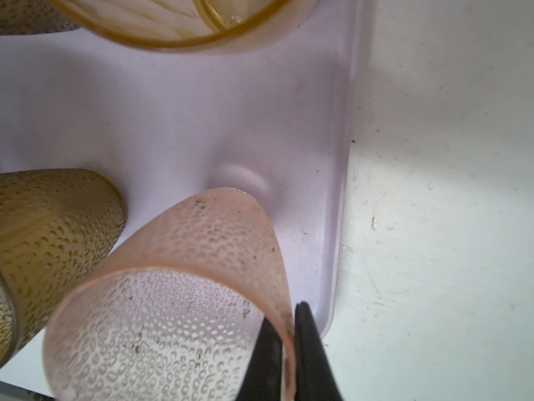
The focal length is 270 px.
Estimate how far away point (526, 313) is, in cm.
16.8
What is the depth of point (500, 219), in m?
0.154
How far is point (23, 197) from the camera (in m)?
0.114
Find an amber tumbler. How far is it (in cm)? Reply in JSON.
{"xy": [11, 237], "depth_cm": 10.0}
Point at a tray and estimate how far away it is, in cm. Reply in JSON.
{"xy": [182, 124], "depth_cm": 15.0}
